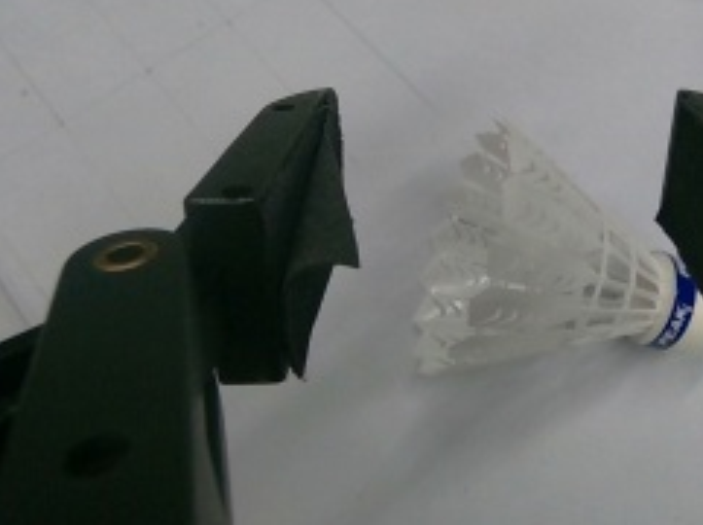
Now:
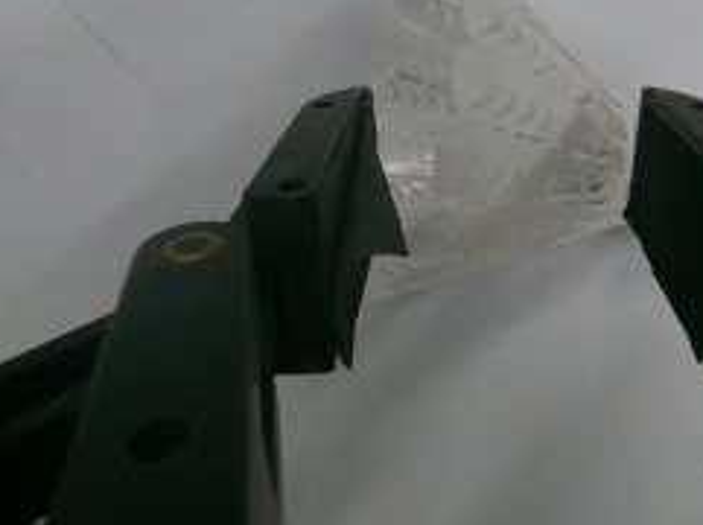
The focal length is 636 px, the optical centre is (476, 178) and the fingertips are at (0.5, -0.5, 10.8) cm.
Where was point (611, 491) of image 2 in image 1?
out of view
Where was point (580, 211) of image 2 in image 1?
[602, 319]
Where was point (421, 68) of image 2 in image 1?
[478, 215]
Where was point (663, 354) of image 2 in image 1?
[682, 460]
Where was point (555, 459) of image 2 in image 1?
out of view
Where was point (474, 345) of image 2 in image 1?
[509, 442]
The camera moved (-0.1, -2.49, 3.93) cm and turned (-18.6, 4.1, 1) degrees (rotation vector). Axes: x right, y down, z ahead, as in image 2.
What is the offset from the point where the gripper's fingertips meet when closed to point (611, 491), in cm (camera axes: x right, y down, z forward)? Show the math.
In image 1: out of view, so can't triangulate
Depth ≈ 14.5 cm
Right of the camera = (x − centre x) × depth / focal length = (611 − 476) × 14.5 / 636 = 3.1 cm
Down from the camera = (y − centre y) × depth / focal length = (491 − 178) × 14.5 / 636 = 7.1 cm
From the fingertips = (right, down, depth) − fingertips = (3.1, 7.1, 14.5) − (0.5, -0.5, 10.8) = (2.6, 7.6, 3.7) cm
Would closing now pinch that exact spot? no
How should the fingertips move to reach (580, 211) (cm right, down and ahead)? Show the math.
In image 1: (602, 319)
Lens distortion: small
Corrected for the turn = (602, 319) rotated by (18.6, -4.1, -1) degrees = (554, 108)
Shift in y = 108 − 211 = -103 px
Pixels from centre = 108 − 178 = -70 px
Depth = (focal length × move down − pixels from centre × move ahead) / shift = (636 × (-2.49) − (-70) × 3.93) / (-103) = (-1583.64 − (-275.1)) / (-103) = -1308.54 / (-103) = 12.7 cm
Right of the camera = (x − centre x) × depth / focal length = (580 − 476) × 12.7 / 636 = 2.1 cm
Down from the camera = (y − centre y) × depth / focal length = (211 − 178) × 12.7 / 636 = 0.7 cm
From the fingertips = (right, down, depth) − fingertips = (2.1, 0.7, 12.7) − (0.5, -0.5, 10.8) = (1.6, 1.2, 1.9) cm
Would closing now pinch that exact spot? maybe
